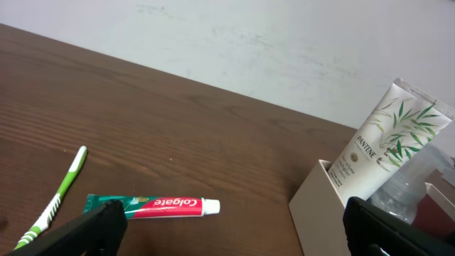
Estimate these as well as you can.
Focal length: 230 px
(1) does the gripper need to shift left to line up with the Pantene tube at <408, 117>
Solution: No.
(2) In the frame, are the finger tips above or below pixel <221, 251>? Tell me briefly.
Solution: The finger tips appear above pixel <221, 251> in the frame.
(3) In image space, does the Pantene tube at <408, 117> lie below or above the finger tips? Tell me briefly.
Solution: The Pantene tube at <408, 117> appears above the finger tips in the photo.
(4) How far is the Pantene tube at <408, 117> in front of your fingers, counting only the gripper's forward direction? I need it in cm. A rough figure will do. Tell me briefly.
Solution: Something like 12 centimeters.
